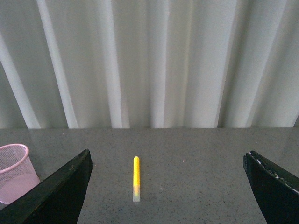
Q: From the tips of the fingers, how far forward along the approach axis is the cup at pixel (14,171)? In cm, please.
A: In the gripper's forward direction, the gap from the tips to the cup at pixel (14,171) measures 17.6 cm.
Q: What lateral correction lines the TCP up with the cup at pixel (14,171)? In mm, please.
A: The arm's lateral step to align the jaws with the cup at pixel (14,171) is 271 mm left.
